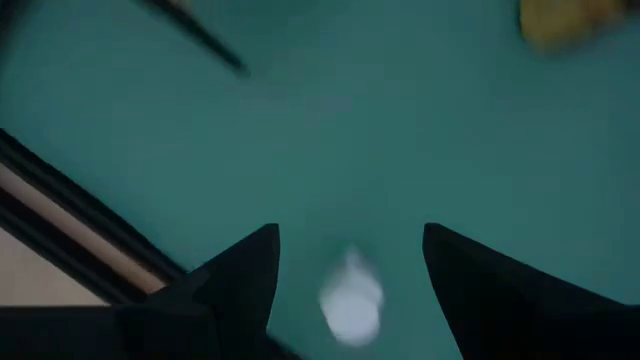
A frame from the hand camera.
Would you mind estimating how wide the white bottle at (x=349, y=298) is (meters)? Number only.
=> 0.067
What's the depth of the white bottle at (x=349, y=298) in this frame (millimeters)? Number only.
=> 330
